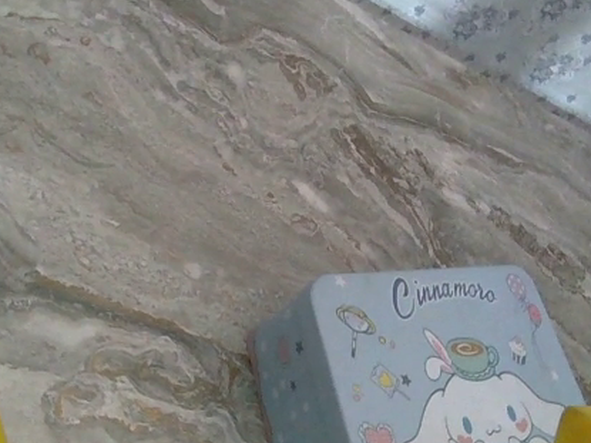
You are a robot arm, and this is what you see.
- Is it the case that the spot at [137, 140] lies farther from the camera than the spot at [232, 117]? Answer yes or no.
- no
- Depth estimate for the spot at [322, 416], please. Give it in mm.
- It's about 256 millimeters away.
- Compute the depth of the spot at [81, 237] in camera coordinates. Give it in mm.
- About 295 millimeters.
- The spot at [526, 261] or the spot at [309, 369]: which one is farther away from the camera?
- the spot at [526, 261]
- Report the depth value at the spot at [302, 321]. Give it in mm.
- Close to 271 millimeters.
